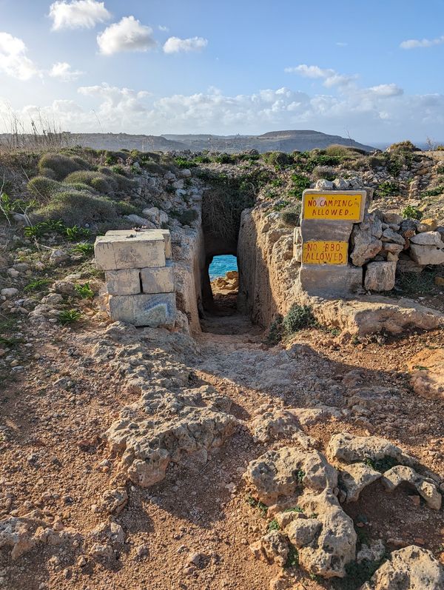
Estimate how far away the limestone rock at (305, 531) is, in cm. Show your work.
Opposite edges: (285, 528), (321, 528)
True span ~ 27.4 cm
Span in the image = 321 - 285 = 36 px
Focal length ~ 390 px
Distance = focal length * true span / span in the image = 390 * 27.4 / 36 = 296.8 cm
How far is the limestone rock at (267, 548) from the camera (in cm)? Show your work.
Opposite edges: (250, 548), (289, 548)
True span ~ 30.6 cm
Span in the image = 289 - 250 = 39 px
Distance = focal length * true span / span in the image = 390 * 30.6 / 39 = 306.0 cm
